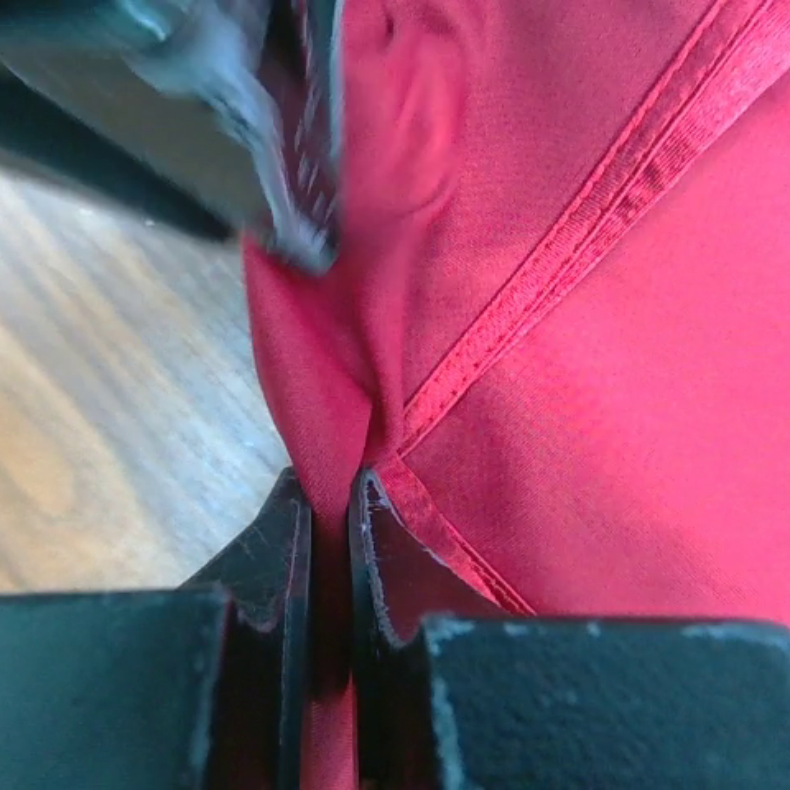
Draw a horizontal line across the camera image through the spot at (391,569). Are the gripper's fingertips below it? No.
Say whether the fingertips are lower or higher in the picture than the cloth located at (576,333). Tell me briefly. In the picture, the fingertips appear lower than the cloth located at (576,333).
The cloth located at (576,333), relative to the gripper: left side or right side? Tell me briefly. Right, judging by the image.
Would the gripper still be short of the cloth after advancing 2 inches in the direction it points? no
